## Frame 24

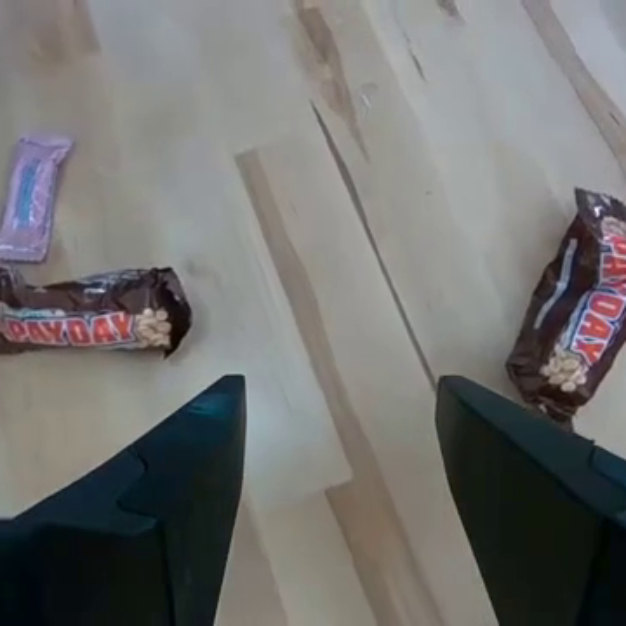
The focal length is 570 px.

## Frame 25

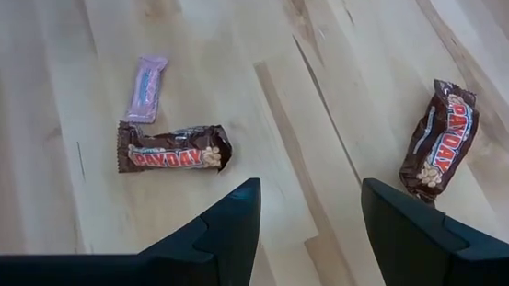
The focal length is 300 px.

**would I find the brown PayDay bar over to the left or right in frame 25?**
right

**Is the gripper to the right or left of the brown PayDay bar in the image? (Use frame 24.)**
left

